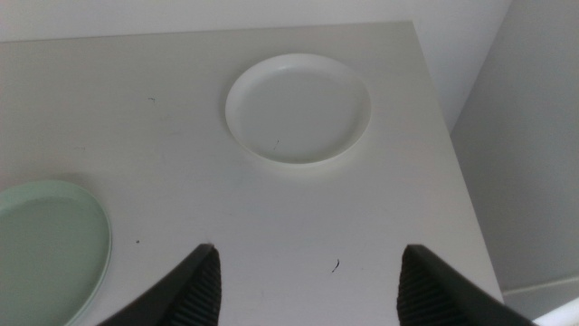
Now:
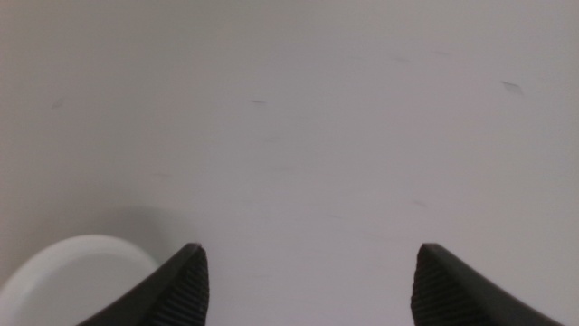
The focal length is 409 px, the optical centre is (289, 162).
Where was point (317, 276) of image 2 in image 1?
[213, 191]
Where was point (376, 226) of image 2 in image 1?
[252, 158]
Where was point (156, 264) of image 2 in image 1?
[88, 202]
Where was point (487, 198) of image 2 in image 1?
[315, 135]
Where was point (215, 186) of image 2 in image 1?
[135, 148]
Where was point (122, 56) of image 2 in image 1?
[55, 73]
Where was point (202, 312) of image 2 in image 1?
on the gripper
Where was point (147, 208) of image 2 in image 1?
[77, 168]
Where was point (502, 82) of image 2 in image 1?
[319, 77]
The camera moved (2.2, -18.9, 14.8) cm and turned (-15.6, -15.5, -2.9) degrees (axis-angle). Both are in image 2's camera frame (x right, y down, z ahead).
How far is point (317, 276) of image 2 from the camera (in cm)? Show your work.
Same point in image 1: (213, 191)
Lens distortion: small
With the camera's turn undone = (213, 191) rotated by (15.6, 15.5, 2.9) degrees = (326, 77)
Shift in y = 77 - 276 = -199 px
Pixels from centre = 77 - 162 = -85 px
Depth = (focal length × move down - pixels from centre × move ahead) / shift = (409 × (-18.9) - (-85) × 14.8) / (-199) = (-7730.1 - (-1258)) / (-199) = -6472.1 / (-199) = 32.5 cm
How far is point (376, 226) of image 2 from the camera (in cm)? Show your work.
Same point in image 1: (252, 158)
Lens distortion: small
With the camera's turn undone = (252, 158) rotated by (15.6, 15.5, 2.9) degrees = (368, 43)
Shift in y = 43 - 226 = -183 px
Pixels from centre = 43 - 162 = -119 px
Depth = (focal length × move down - pixels from centre × move ahead) / shift = (409 × (-18.9) - (-119) × 14.8) / (-183) = (-7730.1 - (-1761.2)) / (-183) = -5968.9 / (-183) = 32.6 cm
